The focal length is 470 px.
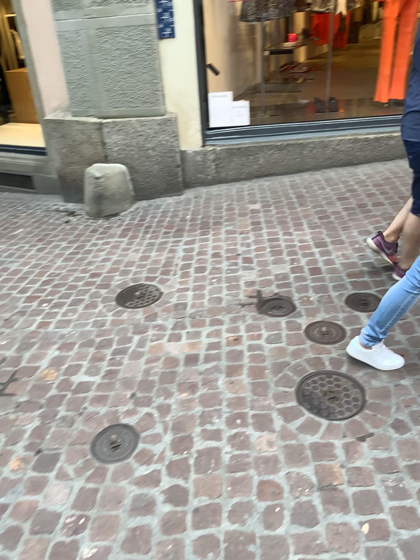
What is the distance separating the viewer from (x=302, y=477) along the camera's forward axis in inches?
66.7

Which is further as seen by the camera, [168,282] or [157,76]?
[157,76]

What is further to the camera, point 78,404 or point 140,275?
point 140,275

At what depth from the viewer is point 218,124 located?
14.4 ft

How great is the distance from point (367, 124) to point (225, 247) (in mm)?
2093

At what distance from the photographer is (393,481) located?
164 cm

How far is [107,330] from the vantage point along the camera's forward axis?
8.81 ft

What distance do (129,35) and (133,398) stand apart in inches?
118

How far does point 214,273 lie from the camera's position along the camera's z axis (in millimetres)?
3076

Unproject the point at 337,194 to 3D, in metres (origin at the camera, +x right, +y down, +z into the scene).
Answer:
(1.09, -0.67, 3.96)

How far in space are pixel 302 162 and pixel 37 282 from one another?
2.64 metres

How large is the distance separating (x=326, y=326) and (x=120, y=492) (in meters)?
1.32

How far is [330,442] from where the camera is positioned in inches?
71.5

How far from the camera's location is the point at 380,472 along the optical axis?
168cm

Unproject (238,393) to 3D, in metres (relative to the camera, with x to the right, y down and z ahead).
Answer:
(0.13, 0.54, 2.11)

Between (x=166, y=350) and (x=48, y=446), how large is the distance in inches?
29.2

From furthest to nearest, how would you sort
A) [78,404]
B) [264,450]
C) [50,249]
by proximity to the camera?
[50,249] > [78,404] > [264,450]

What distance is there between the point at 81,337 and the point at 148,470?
1.07 metres

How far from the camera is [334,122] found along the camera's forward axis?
14.6 ft

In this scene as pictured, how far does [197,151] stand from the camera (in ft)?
14.3

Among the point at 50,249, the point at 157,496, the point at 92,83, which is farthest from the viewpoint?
the point at 92,83

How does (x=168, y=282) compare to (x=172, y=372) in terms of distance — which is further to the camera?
(x=168, y=282)

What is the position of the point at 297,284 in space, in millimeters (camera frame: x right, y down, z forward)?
(540, 64, 2844)
